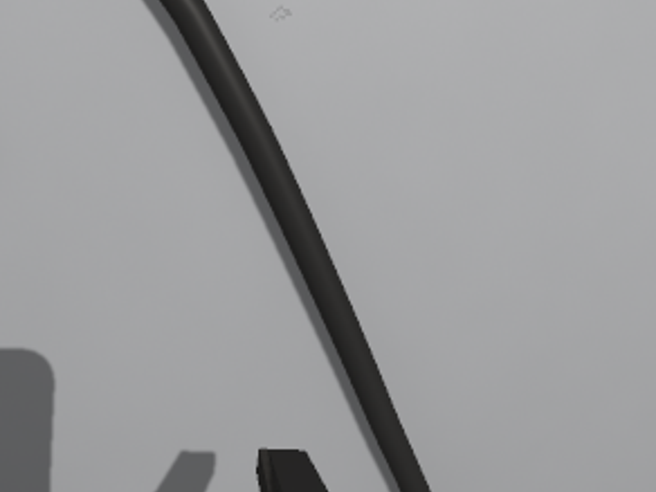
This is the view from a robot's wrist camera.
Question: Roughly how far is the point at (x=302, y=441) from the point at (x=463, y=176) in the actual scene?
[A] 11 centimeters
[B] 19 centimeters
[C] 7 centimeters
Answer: C

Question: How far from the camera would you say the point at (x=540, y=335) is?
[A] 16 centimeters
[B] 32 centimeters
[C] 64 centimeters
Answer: A

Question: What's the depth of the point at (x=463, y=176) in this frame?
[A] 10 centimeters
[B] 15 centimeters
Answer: B

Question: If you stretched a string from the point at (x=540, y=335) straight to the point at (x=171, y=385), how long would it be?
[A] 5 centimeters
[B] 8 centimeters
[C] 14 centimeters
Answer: B

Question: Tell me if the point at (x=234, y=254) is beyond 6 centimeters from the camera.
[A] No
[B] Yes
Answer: B

